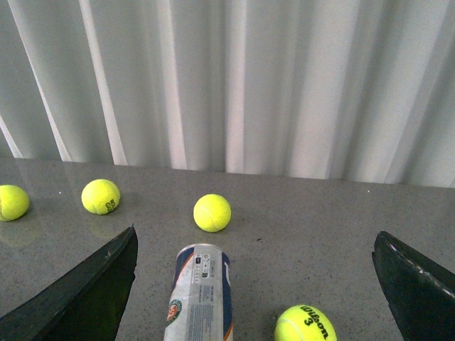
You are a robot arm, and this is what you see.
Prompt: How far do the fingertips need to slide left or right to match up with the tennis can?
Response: 3.8 centimeters left

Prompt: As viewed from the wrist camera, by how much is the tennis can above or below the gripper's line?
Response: 21.4 centimeters down

